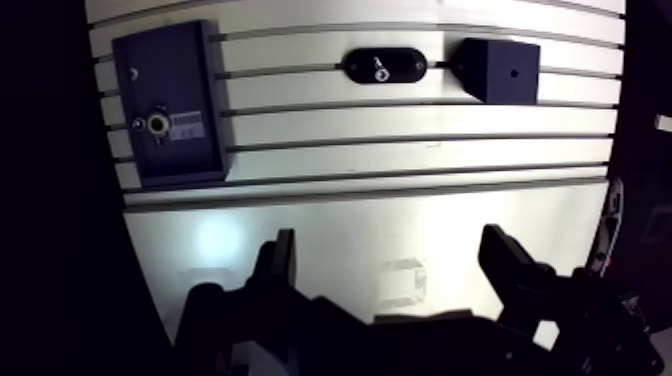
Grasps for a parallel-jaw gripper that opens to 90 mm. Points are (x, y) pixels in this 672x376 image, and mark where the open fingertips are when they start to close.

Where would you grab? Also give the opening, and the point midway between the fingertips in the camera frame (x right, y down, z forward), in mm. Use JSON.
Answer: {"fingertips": [[398, 89], [399, 41]], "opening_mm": 62, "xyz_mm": [98, -158, 457]}

